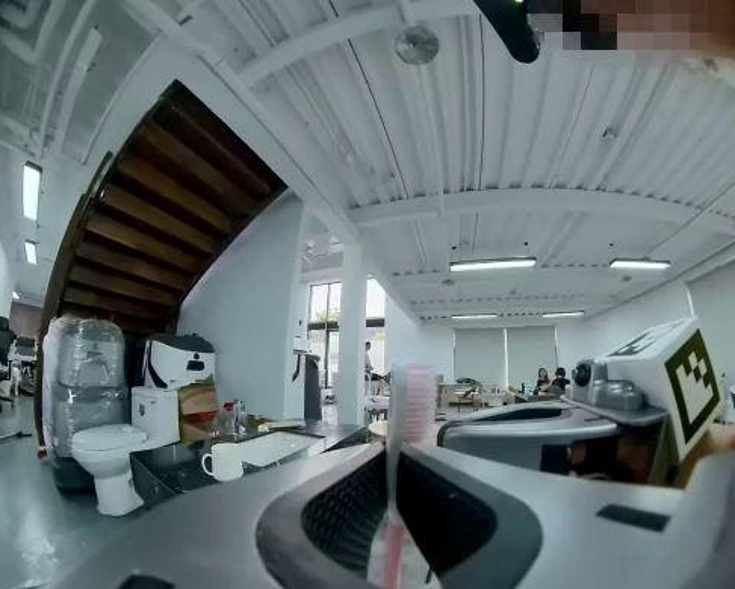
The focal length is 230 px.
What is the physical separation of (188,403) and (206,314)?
1181mm

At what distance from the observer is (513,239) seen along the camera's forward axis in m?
2.841

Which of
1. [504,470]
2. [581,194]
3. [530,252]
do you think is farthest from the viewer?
[530,252]

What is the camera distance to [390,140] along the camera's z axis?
1.753 m

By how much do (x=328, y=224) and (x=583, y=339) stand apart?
6.035 metres

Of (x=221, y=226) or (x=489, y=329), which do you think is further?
(x=489, y=329)

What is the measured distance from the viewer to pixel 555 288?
387.3 cm

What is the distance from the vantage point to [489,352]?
5.032 m

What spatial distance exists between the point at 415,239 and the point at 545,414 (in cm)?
320.0

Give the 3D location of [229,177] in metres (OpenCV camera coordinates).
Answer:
(-1.232, -1.062, 1.834)

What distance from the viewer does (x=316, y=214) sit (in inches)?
91.59

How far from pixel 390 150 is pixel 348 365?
2.132m

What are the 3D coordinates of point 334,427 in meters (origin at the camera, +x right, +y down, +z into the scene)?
(-0.199, 0.753, 1.163)

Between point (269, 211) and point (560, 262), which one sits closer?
point (269, 211)

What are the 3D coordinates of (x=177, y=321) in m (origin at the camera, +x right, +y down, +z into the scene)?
(-2.367, 0.261, 2.426)

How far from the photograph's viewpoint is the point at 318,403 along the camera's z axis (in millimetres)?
2383

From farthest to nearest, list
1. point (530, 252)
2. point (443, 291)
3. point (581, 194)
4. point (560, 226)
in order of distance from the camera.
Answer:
point (443, 291) → point (530, 252) → point (560, 226) → point (581, 194)

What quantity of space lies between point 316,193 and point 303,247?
1.669ft

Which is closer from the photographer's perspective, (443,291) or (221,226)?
(221,226)

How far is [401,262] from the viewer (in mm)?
3852

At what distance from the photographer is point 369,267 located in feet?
10.423

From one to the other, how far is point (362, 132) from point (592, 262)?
13.674ft

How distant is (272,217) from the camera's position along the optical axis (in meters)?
2.232
